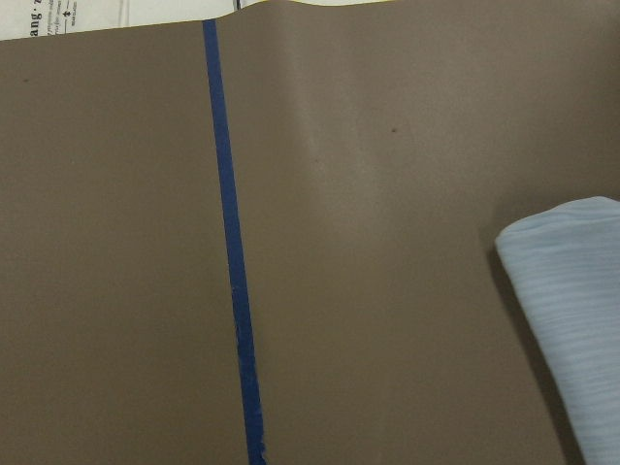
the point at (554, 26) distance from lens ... 35.7 cm
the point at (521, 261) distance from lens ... 28.9 cm
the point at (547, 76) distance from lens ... 34.1 cm
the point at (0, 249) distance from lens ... 28.3 cm
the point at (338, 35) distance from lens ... 34.7 cm
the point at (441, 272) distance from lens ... 28.6 cm
